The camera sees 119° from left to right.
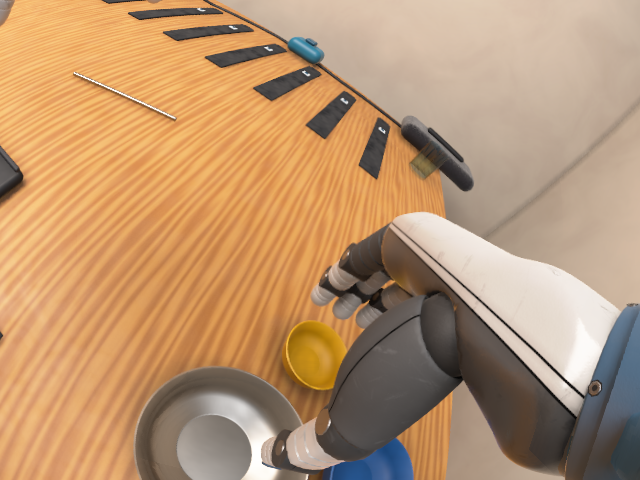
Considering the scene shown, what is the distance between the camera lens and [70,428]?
186 mm

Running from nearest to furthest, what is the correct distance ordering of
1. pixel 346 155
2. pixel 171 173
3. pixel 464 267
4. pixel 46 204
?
pixel 464 267 → pixel 46 204 → pixel 171 173 → pixel 346 155

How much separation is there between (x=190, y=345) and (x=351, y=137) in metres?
0.76

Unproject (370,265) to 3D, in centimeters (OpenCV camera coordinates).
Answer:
(3.3, 1.7, 20.2)

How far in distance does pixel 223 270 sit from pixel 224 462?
0.790 feet

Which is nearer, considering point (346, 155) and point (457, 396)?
point (346, 155)

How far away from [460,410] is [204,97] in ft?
4.97

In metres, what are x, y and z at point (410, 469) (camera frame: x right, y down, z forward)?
(0.116, 0.293, 0.308)

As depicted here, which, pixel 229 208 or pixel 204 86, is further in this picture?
pixel 204 86

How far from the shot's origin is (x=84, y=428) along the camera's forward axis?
19.5 centimetres

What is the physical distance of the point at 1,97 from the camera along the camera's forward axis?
288mm

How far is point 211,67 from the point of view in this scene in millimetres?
699

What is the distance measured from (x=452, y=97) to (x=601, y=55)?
935mm

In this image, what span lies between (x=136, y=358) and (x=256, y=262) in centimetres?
21.7

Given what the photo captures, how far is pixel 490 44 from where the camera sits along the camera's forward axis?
3.750 ft

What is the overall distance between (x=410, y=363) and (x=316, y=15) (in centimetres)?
169.1

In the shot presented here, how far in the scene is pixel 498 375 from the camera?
0.07 m

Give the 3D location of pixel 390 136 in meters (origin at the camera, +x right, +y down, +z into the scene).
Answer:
(0.271, -0.397, 1.122)

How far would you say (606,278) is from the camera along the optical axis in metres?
0.86

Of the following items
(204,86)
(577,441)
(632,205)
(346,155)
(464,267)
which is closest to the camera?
(577,441)

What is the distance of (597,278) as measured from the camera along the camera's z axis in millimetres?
903

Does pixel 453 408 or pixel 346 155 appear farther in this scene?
pixel 453 408

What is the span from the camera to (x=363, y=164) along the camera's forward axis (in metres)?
0.81
